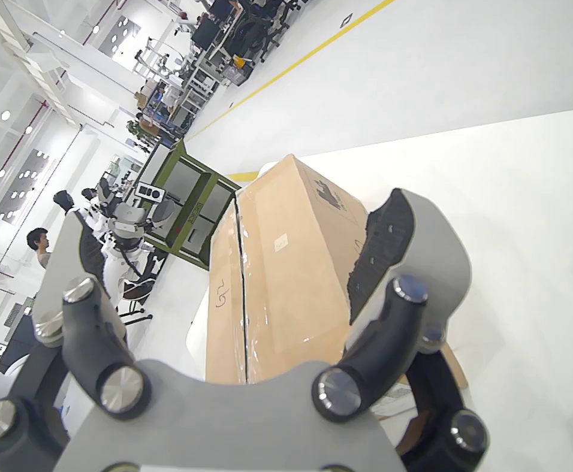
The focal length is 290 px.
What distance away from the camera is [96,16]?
4.771 metres

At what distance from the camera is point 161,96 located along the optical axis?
485.8 centimetres

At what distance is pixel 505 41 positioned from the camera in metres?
1.104

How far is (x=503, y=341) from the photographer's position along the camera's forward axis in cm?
30.4

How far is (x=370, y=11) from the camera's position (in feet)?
6.951

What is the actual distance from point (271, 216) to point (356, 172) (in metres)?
0.241

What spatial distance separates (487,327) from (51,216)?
698.5cm

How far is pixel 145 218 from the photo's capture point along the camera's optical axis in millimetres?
523

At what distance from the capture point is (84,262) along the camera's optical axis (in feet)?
0.289

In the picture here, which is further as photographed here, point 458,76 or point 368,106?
point 368,106

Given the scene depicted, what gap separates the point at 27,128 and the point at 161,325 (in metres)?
5.840

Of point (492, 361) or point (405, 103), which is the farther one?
point (405, 103)

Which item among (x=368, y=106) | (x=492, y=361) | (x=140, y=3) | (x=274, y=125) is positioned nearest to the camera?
(x=492, y=361)

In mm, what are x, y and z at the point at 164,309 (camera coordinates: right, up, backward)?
(-1152, -694, -2675)

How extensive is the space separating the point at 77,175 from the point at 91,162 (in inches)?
15.10

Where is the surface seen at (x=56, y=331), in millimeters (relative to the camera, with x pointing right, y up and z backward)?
(-63, -27, -73)

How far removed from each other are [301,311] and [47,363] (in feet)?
0.805

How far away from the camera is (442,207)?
40.0 centimetres

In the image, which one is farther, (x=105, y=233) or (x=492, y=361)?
(x=105, y=233)

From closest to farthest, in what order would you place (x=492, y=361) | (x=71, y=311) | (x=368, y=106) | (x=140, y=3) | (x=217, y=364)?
1. (x=71, y=311)
2. (x=492, y=361)
3. (x=217, y=364)
4. (x=368, y=106)
5. (x=140, y=3)

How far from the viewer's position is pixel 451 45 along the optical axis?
1329mm

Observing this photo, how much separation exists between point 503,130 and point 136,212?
0.588 meters

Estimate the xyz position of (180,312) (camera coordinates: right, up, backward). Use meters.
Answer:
(-0.882, -0.630, -2.365)
